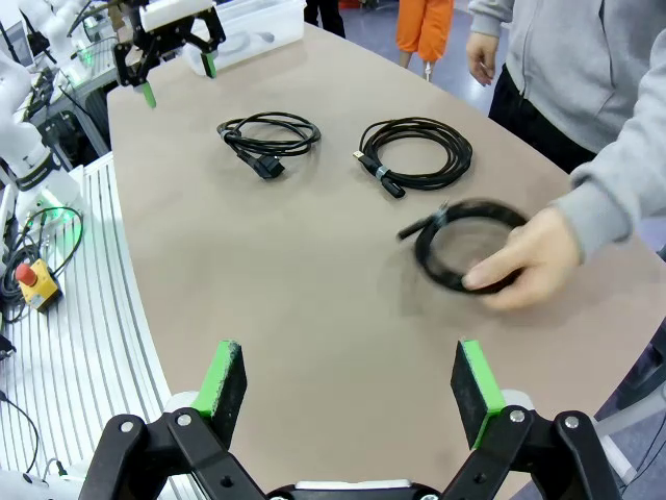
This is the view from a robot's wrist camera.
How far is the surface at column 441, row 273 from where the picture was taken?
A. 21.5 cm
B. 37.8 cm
B
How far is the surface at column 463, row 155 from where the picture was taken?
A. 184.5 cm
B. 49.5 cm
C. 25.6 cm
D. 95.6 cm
B
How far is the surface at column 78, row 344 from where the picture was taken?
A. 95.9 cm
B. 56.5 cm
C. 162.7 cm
B
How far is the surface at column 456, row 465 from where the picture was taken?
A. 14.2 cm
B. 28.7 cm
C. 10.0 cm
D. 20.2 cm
B
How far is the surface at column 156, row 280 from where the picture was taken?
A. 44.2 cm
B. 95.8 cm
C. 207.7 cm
A
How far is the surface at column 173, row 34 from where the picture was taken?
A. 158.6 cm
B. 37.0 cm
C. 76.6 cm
B
